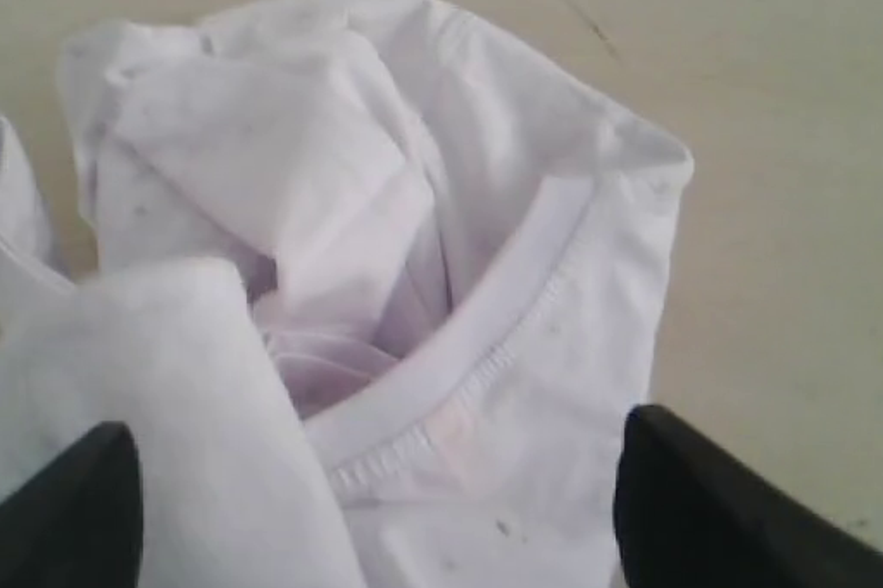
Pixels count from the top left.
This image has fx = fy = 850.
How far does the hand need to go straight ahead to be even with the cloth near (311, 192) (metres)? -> ~0.14 m.
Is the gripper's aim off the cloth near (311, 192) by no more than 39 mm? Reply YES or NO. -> YES.
